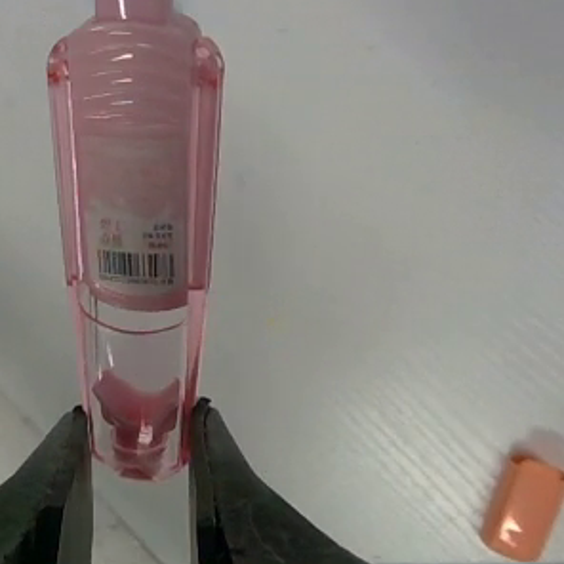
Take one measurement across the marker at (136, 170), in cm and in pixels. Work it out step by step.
Physical span ≈ 2.6 cm
Opposite edges: (58, 170), (216, 170)
Apparent span = 216 - 58 = 158 px
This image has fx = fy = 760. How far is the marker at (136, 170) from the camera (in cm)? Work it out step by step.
Depth = focal length × physical span / apparent span = 760 × 2.6 / 158 = 12.5 cm
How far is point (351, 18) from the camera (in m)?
0.298
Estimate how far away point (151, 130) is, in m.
0.114
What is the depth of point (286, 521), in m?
0.088
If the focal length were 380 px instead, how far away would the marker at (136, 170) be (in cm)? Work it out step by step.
Depth = focal length × physical span / apparent span = 380 × 2.6 / 158 = 6.3 cm
